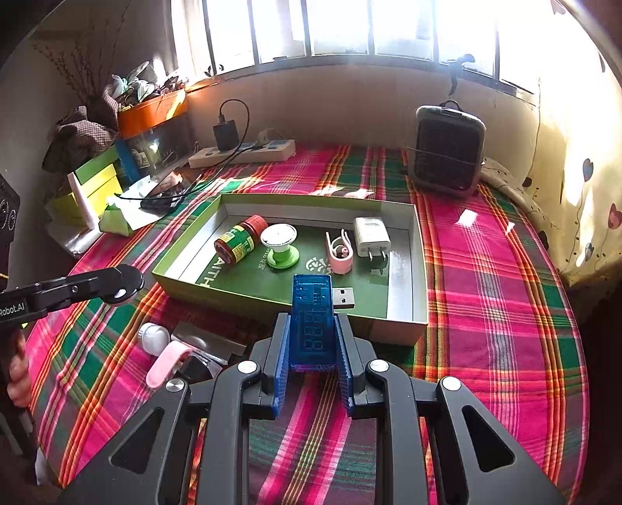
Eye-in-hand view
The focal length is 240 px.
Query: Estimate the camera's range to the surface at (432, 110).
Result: Roughly 256 millimeters
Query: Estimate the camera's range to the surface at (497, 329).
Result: Roughly 159 millimeters
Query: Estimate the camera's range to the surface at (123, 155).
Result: Roughly 471 millimeters
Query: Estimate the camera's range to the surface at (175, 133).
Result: Roughly 547 millimeters
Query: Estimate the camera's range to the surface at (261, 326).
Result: Roughly 191 millimeters
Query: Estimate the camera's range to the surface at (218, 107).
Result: Roughly 530 millimeters
